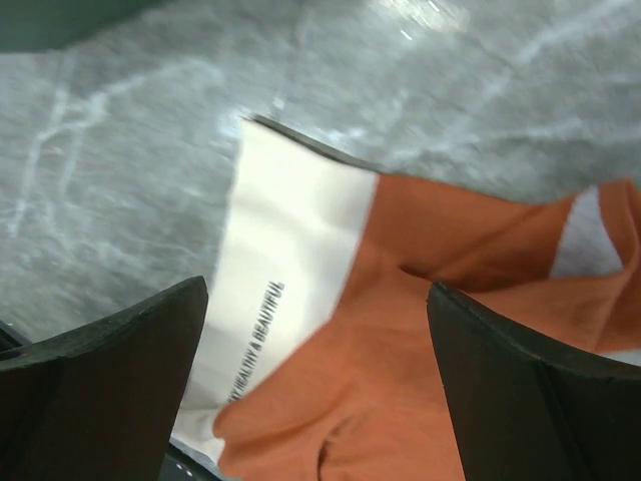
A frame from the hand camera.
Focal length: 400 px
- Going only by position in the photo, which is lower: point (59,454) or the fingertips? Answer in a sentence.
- Point (59,454) is lower in the photo.
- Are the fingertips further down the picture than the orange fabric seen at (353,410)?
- No.
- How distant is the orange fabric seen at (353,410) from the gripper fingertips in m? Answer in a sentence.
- It measures 0.121 meters.
